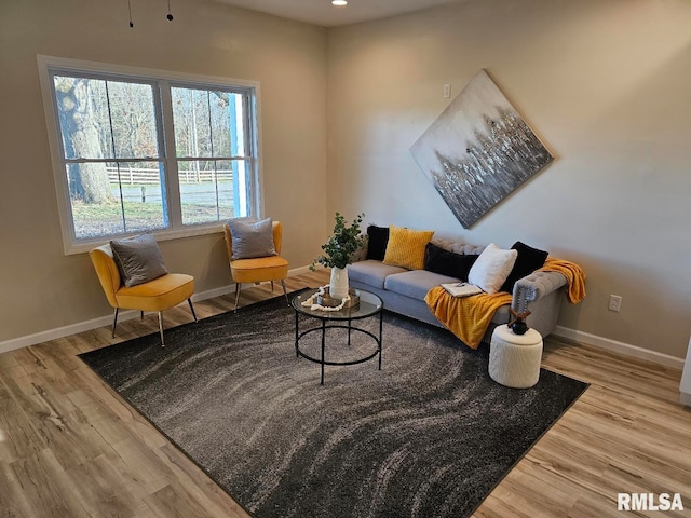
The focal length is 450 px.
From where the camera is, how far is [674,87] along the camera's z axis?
9.82ft

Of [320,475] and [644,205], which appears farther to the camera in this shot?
[644,205]

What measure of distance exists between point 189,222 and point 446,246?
250cm

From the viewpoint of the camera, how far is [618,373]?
3150 mm

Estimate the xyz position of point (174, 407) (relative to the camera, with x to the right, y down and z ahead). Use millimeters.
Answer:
(-1034, 897, 2693)

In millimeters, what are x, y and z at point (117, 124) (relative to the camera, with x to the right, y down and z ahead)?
(-1940, -1142, 3785)

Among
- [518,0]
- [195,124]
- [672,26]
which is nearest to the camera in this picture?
[672,26]

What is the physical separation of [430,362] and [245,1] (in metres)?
3.53

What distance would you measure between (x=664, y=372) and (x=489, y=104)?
248 cm

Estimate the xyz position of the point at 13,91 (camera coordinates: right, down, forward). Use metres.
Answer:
(-2.34, -1.19, 3.15)

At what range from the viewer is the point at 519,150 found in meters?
3.75

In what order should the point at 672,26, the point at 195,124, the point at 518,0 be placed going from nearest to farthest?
the point at 672,26
the point at 518,0
the point at 195,124

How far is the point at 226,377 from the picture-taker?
304 centimetres

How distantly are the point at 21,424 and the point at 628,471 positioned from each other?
10.7 feet

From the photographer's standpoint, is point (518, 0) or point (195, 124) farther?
point (195, 124)

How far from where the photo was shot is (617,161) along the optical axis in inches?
129

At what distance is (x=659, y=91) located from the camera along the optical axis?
3.05 metres

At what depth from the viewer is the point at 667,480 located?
7.04 ft

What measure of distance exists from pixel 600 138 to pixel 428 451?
103 inches

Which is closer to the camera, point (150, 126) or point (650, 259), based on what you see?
point (650, 259)

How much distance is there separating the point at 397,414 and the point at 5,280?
3.01 meters

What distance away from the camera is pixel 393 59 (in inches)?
179

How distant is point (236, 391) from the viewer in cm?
288
